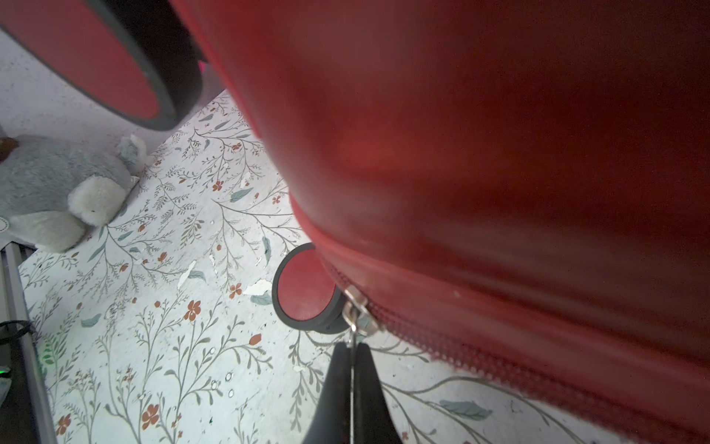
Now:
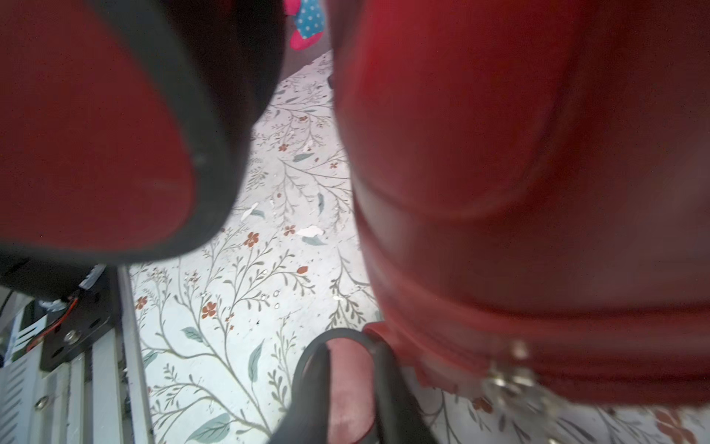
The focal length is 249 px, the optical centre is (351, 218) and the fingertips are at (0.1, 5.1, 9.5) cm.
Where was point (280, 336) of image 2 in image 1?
[238, 434]
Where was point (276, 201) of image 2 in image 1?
[217, 256]
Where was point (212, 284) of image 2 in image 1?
[151, 379]
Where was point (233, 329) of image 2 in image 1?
[183, 435]
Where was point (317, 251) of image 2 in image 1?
[269, 311]
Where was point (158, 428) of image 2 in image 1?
out of view
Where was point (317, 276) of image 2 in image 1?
[273, 344]
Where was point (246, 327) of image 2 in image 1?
[198, 430]
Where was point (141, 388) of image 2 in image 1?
out of view
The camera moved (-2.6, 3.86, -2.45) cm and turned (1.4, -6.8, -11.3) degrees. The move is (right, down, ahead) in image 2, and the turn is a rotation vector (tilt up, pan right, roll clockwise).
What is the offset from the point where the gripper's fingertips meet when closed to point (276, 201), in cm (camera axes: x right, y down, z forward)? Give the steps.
Same point in image 1: (217, 256)
Lens distortion: small, but non-square pixels can throw off triangulation
Depth by eye: about 31.6 cm
Right of the camera: about -9.5 cm
Down from the camera: about -1.9 cm
Offset = (right, down, depth) - fingertips = (-9.5, -1.9, 31.6) - (0.1, 5.1, 9.5) = (-9.6, -7.0, 22.1) cm
Is that point where the fingertips would close? no
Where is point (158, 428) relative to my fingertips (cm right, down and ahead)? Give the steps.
Same point in image 1: out of view, so can't triangulate
Depth by eye: about 18.8 cm
Right of the camera: about -14.7 cm
Down from the camera: about 14.9 cm
Offset = (right, down, depth) - fingertips = (-14.7, 14.9, 18.8) - (0.1, 5.1, 9.5) = (-14.8, 9.8, 9.3) cm
Is that point where the fingertips would close? no
